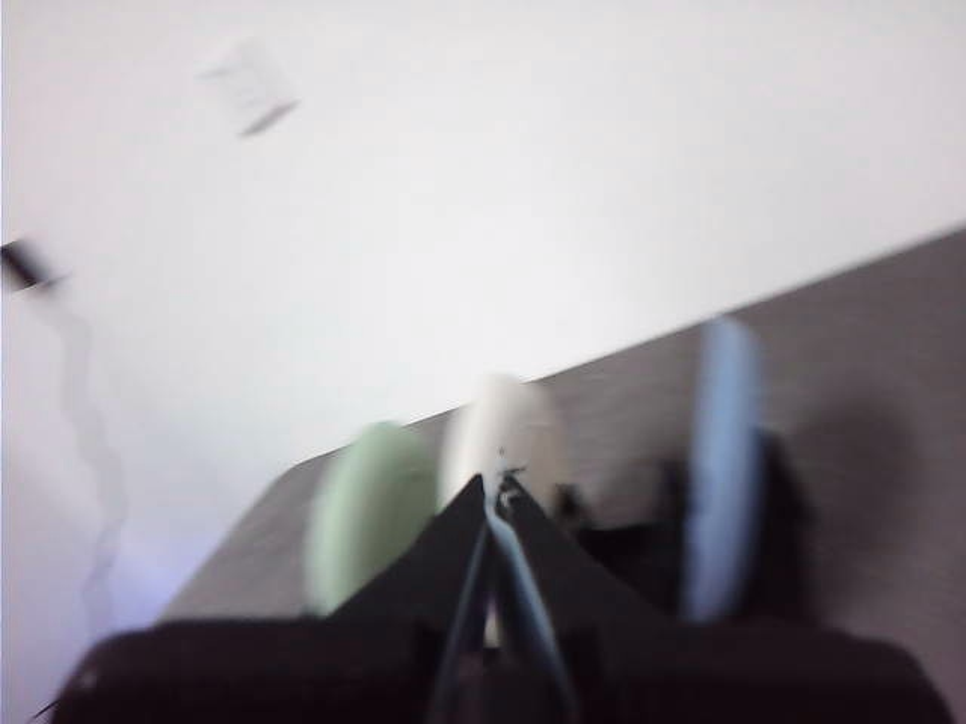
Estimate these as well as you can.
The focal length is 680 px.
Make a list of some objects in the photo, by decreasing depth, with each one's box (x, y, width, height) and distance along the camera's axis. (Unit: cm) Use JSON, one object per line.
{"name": "green plate", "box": [305, 422, 131, 192], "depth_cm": 53.5}
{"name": "blue plate", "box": [682, 318, 80, 305], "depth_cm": 35.7}

